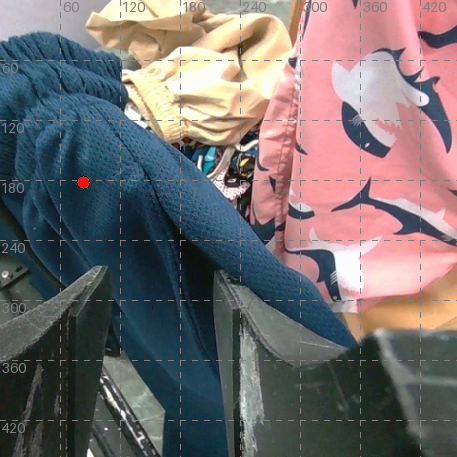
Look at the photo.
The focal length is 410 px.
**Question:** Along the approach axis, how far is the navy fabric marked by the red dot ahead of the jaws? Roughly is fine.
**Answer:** 18 millimeters.

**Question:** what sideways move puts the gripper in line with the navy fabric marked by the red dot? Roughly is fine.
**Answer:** 26 millimeters to the left.

